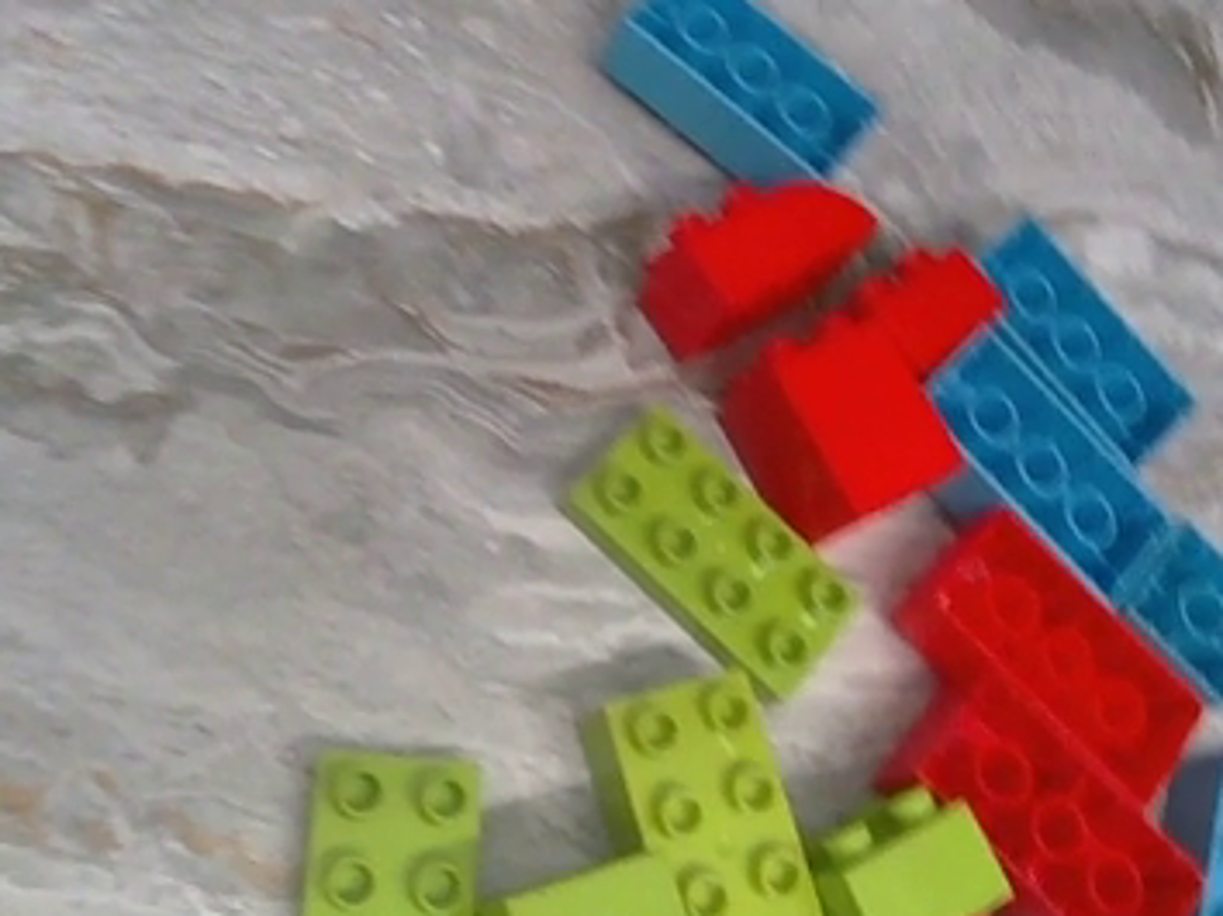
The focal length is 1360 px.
The light blue brick at pixel [716, 70] has a width of 3.7 cm.
Going straight from the light blue brick at pixel [716, 70] to the lime green brick at pixel [685, 772] covers 16.9 cm.
Of the lime green brick at pixel [685, 772] and the light blue brick at pixel [716, 70], the lower depth value goes to the lime green brick.
The actual length of the light blue brick at pixel [716, 70] is close to 6.3 cm.
